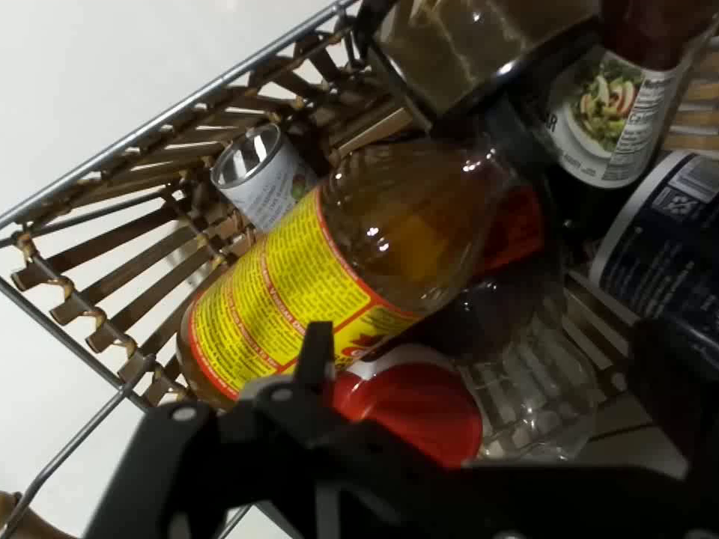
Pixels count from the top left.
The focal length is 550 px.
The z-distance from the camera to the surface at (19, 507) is 222 millimetres.
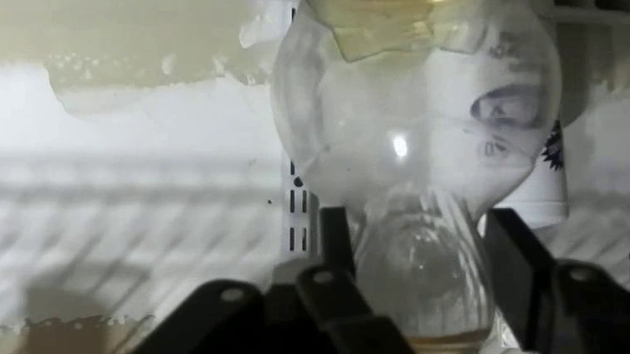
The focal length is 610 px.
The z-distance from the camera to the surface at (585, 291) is 119 millimetres.
